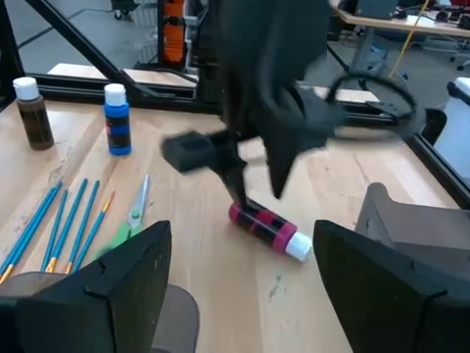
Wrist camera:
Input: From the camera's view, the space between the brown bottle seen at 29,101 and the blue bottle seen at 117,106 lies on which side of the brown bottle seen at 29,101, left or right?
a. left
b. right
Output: b
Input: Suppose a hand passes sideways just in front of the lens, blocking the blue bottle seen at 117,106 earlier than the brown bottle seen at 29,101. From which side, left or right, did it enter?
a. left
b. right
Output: b
